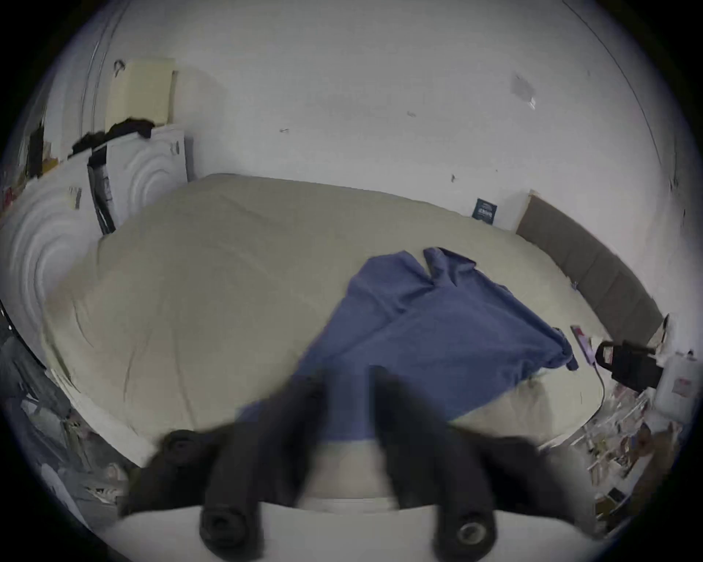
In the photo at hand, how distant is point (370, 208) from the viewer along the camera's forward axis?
2.531 ft

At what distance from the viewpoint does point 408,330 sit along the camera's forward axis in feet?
1.060

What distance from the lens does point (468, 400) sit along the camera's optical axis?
24.2 cm

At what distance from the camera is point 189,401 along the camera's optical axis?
179 millimetres

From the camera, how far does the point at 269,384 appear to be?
0.228m

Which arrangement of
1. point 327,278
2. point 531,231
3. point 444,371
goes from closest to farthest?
point 444,371 < point 327,278 < point 531,231

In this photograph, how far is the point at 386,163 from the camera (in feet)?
3.288

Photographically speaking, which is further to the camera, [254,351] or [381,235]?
[381,235]

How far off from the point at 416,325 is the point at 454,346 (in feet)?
0.252

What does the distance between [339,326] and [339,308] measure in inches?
1.45

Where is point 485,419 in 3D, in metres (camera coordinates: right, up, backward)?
(0.195, -0.202, -0.218)

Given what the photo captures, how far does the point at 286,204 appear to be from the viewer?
26.08 inches

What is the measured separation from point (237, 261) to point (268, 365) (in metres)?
0.242

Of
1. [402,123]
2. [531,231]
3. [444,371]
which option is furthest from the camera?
[531,231]

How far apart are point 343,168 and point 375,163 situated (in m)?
0.180

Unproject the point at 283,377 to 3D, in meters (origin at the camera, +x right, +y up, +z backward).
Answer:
(-0.088, -0.123, -0.240)

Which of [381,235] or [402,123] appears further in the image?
[402,123]

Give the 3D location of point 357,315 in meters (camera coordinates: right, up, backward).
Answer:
(0.010, -0.054, -0.335)

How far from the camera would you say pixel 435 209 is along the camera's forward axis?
982 millimetres

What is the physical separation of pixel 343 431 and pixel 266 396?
10.3 centimetres

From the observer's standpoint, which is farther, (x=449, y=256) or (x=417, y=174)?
(x=417, y=174)

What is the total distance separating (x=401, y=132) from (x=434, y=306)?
3.242 ft

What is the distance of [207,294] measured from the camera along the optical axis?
307mm
